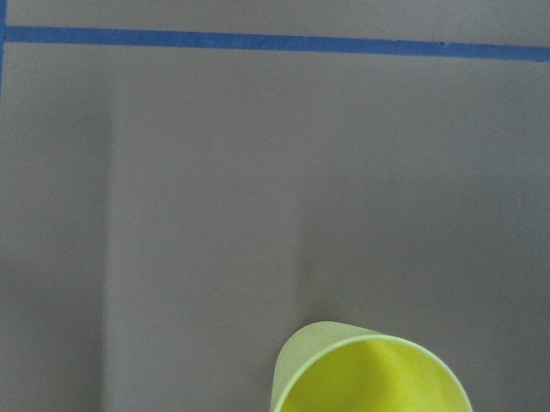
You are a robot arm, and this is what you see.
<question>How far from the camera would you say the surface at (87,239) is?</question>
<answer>21.6cm</answer>
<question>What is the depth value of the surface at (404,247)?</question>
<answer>23.1cm</answer>
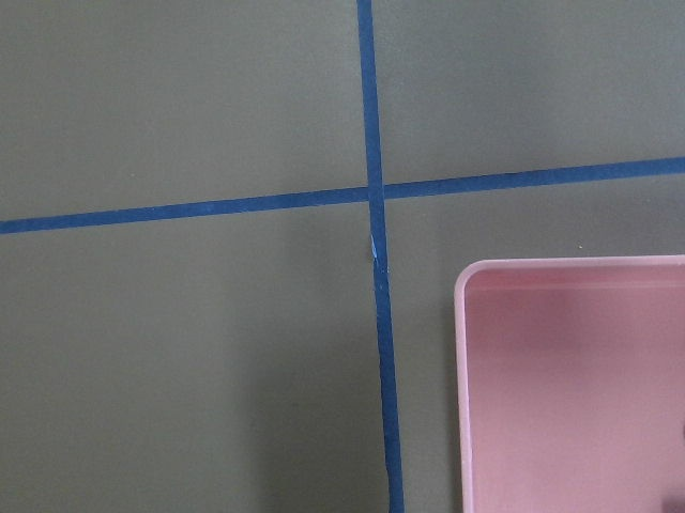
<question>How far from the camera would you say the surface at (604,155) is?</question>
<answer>31.7cm</answer>
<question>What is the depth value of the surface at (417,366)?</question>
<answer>32.3cm</answer>
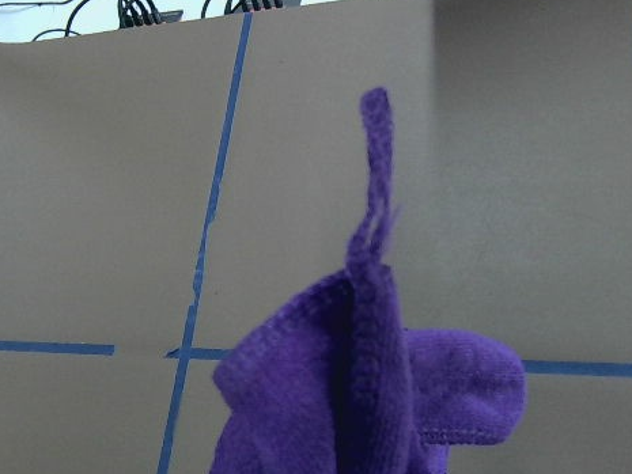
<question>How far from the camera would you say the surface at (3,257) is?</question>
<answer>65.2cm</answer>
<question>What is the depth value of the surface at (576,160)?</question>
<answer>55.1cm</answer>
